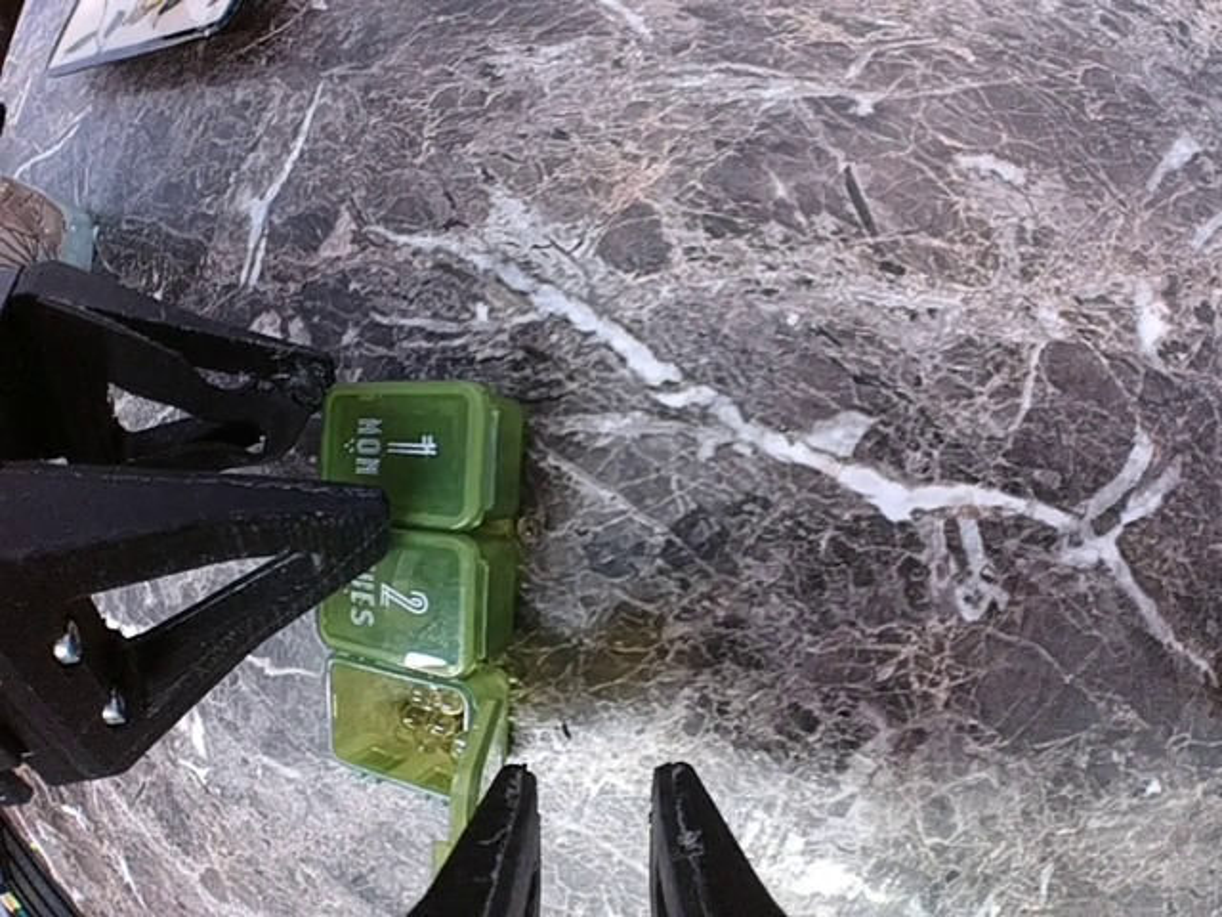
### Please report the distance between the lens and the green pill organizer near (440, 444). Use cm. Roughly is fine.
12 centimeters.

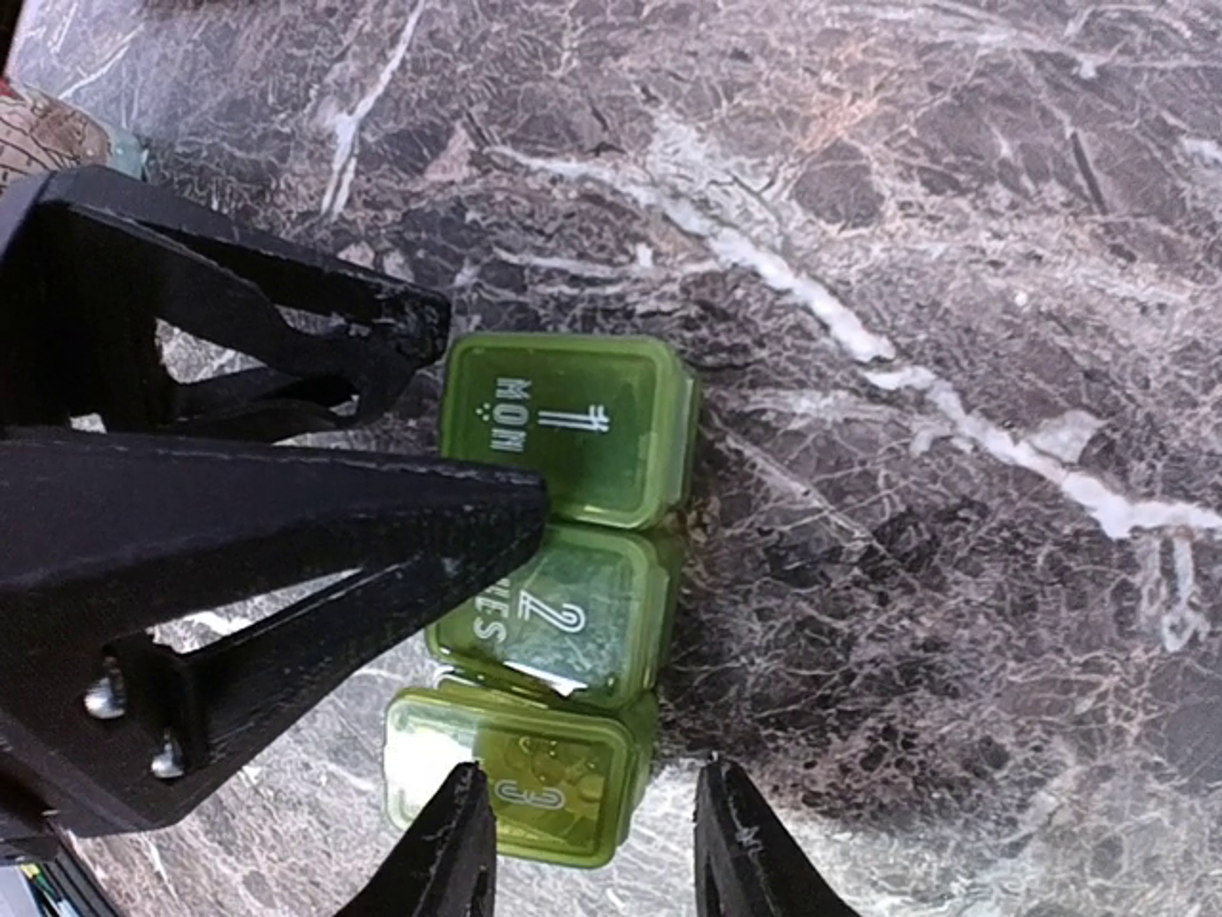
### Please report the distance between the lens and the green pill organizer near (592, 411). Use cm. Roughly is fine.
10 centimeters.

